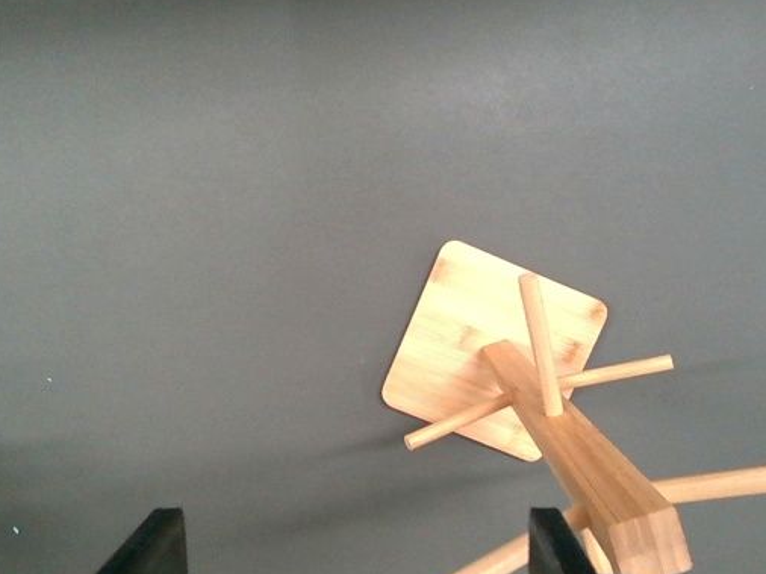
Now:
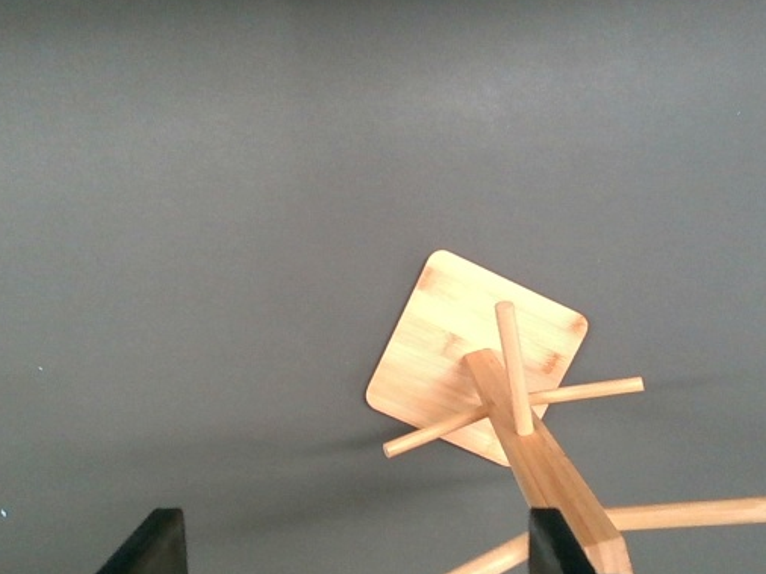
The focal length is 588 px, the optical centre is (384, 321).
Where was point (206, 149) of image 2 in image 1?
[210, 148]
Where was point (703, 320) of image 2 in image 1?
[725, 301]
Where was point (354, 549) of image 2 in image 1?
[376, 553]
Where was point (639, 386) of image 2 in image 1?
[669, 365]
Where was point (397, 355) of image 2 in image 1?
[412, 350]
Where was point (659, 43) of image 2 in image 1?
[666, 20]
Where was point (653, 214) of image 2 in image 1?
[668, 194]
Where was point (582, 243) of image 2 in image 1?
[596, 227]
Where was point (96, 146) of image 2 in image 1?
[99, 150]
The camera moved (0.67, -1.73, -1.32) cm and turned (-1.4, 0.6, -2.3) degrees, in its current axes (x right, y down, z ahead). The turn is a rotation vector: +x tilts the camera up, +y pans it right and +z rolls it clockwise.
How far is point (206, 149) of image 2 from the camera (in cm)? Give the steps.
Match in image 1: (210, 148)
Lens distortion: small
With the camera's turn undone = (210, 148) rotated by (1.4, -0.6, 2.3) degrees = (209, 125)
Parallax in y = 125 − 149 = -24 px
Pixels from centre = 125 − 321 = -196 px
Depth = (focal length × move down − pixels from centre × move ahead) ÷ parallax = (588 × (-1.73) − (-196) × (-1.32)) ÷ (-24) = (-1017.24 − 258.72) ÷ (-24) = -1275.96 ÷ (-24) = 53.2 cm
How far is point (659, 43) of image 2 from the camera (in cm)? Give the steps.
Match in image 1: (666, 20)
Lens distortion: small
With the camera's turn undone = (666, 20) rotated by (1.4, -0.6, 2.3) degrees = (674, 15)
Parallax in y = 15 − 43 = -28 px
Pixels from centre = 15 − 321 = -306 px
Depth = (focal length × move down − pixels from centre × move ahead) ÷ parallax = (588 × (-1.73) − (-306) × (-1.32)) ÷ (-28) = (-1017.24 − 403.92) ÷ (-28) = -1421.16 ÷ (-28) = 50.8 cm
